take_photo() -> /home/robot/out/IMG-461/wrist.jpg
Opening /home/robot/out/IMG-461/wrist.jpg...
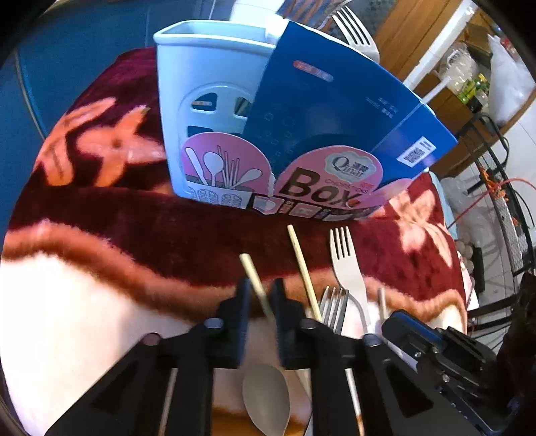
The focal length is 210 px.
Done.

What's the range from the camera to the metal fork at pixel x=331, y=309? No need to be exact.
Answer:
The metal fork at pixel x=331, y=309 is at a depth of 131 mm.
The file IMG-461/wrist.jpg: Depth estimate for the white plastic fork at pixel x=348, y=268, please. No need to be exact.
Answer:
The estimated depth of the white plastic fork at pixel x=348, y=268 from the camera is 148 mm.
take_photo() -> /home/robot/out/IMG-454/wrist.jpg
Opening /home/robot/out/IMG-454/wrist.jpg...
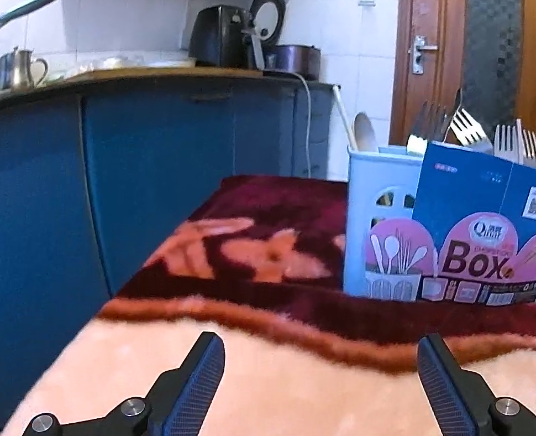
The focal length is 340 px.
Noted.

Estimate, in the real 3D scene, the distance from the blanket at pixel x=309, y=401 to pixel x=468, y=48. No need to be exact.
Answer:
Going straight from the blanket at pixel x=309, y=401 to pixel x=468, y=48 covers 1515 mm.
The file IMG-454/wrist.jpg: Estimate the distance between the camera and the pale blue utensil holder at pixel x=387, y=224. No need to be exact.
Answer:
The pale blue utensil holder at pixel x=387, y=224 is at a depth of 225 mm.
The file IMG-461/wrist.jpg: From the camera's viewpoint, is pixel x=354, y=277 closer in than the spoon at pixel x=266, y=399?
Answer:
No
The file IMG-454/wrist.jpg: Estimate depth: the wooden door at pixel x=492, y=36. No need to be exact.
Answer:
The distance from the camera to the wooden door at pixel x=492, y=36 comes out to 1063 mm.
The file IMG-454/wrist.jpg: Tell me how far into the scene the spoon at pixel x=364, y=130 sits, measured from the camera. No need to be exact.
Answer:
The spoon at pixel x=364, y=130 is at a depth of 262 mm.
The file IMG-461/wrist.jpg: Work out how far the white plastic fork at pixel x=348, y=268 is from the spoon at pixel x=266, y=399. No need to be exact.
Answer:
The direct distance between the white plastic fork at pixel x=348, y=268 and the spoon at pixel x=266, y=399 works out to 110 mm.
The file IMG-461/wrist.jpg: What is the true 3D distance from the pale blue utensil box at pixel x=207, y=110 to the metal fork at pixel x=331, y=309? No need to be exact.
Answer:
Measured in 3D, the distance from the pale blue utensil box at pixel x=207, y=110 to the metal fork at pixel x=331, y=309 is 139 mm.
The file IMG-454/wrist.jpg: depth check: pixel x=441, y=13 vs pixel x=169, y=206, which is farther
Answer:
Measured from the camera, the farther of pixel x=441, y=13 and pixel x=169, y=206 is pixel x=441, y=13.
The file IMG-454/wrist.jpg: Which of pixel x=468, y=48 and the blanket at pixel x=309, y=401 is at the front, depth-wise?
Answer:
Of pixel x=468, y=48 and the blanket at pixel x=309, y=401, the lower depth value goes to the blanket at pixel x=309, y=401.
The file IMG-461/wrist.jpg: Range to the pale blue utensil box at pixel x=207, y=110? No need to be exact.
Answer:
The range from the camera to the pale blue utensil box at pixel x=207, y=110 is 78 mm.
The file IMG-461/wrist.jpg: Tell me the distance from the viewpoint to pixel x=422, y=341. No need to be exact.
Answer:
The camera sees pixel x=422, y=341 at a depth of 94 mm.
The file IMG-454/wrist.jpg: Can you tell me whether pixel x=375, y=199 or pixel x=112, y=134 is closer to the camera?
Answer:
Of pixel x=375, y=199 and pixel x=112, y=134, nearest the camera position is pixel x=375, y=199.
